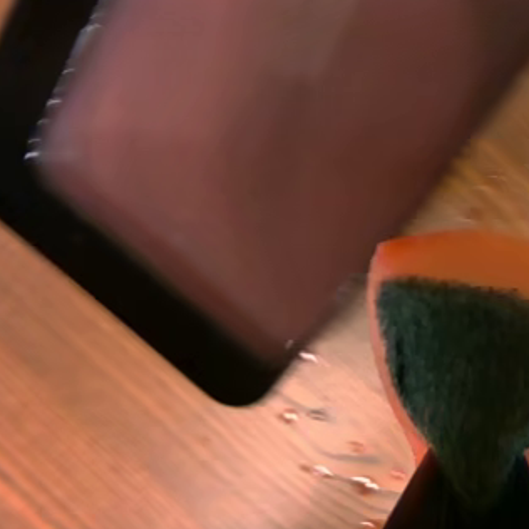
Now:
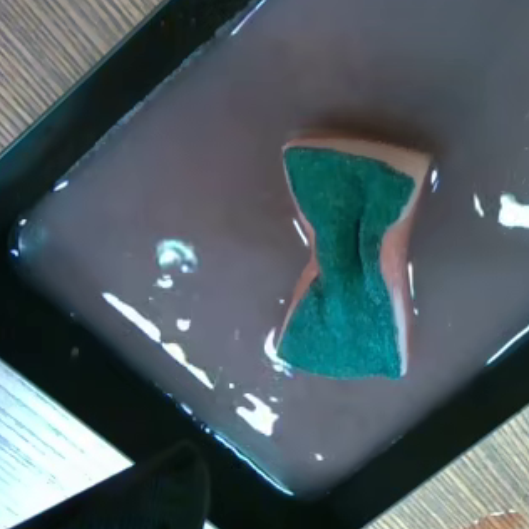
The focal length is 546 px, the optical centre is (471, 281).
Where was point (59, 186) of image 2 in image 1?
[59, 110]
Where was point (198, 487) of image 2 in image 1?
on the gripper
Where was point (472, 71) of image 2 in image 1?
out of view
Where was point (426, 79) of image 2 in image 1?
out of view
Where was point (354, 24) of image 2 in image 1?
out of view
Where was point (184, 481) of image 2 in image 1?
on the gripper
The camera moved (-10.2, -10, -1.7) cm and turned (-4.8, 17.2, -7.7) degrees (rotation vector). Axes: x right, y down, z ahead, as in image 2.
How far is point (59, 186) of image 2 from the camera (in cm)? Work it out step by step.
Match in image 1: (59, 110)
Lens distortion: too large to triangulate
Depth ≈ 20.6 cm
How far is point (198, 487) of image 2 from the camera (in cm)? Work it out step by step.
Match in image 1: it moves with the camera, so can't triangulate
Depth ≈ 9.2 cm
